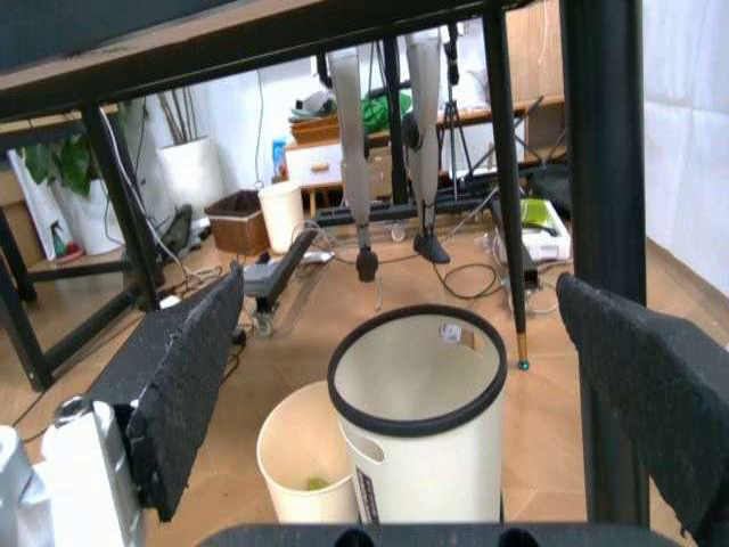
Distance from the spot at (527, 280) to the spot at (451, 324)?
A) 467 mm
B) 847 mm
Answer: B
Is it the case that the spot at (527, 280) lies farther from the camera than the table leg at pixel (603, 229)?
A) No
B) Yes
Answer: B
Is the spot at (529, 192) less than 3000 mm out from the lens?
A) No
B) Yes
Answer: B
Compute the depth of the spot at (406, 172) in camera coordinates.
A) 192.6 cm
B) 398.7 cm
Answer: A
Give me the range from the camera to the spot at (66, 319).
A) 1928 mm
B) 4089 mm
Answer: A
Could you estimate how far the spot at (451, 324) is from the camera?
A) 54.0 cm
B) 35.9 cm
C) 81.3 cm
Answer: A
